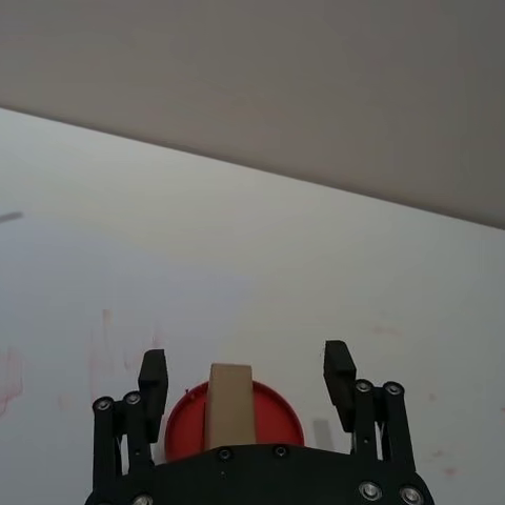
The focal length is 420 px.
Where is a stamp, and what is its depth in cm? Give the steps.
Position in the image: (230, 404)
Endpoints: (206, 406), (254, 406)
Span in the image = 254 − 206 = 48 px
Actual span ≈ 1.9 cm
Depth = focal length × actual span / span in the image = 420 × 1.9 / 48 = 16.6 cm
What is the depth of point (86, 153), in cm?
43.8
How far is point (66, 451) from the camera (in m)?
0.19
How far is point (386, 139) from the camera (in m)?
0.39
